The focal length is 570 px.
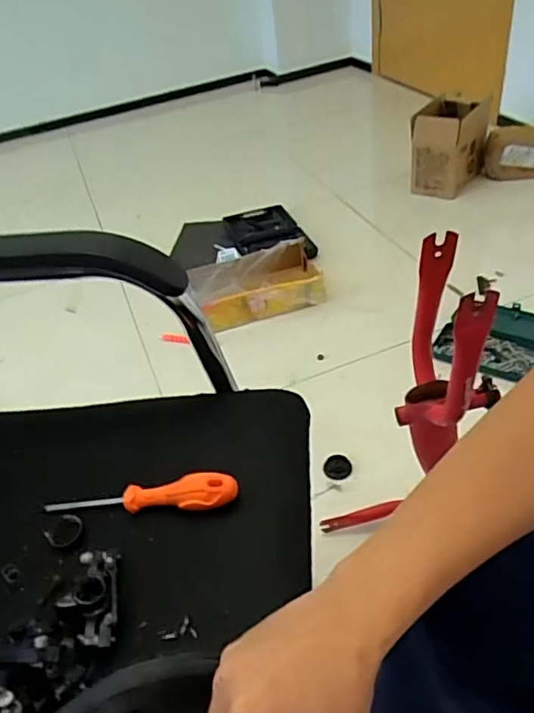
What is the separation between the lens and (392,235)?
1.71 metres

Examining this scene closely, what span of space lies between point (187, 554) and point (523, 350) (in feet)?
3.33

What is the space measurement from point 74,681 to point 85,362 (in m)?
1.40

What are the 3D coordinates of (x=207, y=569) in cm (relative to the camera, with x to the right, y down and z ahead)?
(-5.0, 17.8, 47.7)

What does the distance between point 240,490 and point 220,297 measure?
99.4 cm

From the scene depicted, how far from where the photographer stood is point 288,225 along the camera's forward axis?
5.747 feet

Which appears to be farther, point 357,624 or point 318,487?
point 318,487

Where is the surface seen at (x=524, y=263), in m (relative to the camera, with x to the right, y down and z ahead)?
(0.679, -0.246, 1.503)

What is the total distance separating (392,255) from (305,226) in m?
0.28

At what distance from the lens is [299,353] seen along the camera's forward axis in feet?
4.44

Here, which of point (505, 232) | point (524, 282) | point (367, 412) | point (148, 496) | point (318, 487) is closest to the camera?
point (148, 496)

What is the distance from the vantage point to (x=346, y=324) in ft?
4.81

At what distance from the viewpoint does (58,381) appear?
1.75 meters

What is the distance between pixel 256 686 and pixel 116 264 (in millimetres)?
373

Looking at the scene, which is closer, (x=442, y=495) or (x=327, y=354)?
(x=442, y=495)

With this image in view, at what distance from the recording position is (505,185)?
70.72 inches

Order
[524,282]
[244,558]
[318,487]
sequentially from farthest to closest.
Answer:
[524,282], [318,487], [244,558]

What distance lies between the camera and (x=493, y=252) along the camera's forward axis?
1.54 meters

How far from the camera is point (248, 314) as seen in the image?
146.9 centimetres

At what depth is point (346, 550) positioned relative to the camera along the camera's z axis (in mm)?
969

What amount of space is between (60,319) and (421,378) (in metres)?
1.15

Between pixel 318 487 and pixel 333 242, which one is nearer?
pixel 318 487

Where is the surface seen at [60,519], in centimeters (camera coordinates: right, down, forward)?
(-19.5, 15.4, 53.9)
